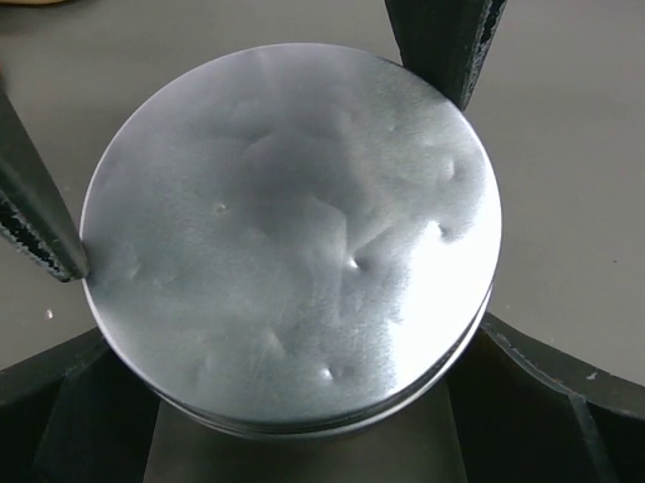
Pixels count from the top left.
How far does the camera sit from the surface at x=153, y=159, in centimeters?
9.8 cm
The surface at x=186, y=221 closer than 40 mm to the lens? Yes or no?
no
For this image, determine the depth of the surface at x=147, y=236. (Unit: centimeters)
9.2 cm
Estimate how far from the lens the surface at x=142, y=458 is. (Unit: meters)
0.119 m
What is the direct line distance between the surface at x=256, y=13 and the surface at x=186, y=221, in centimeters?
15.1 cm
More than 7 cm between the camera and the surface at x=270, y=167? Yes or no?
yes
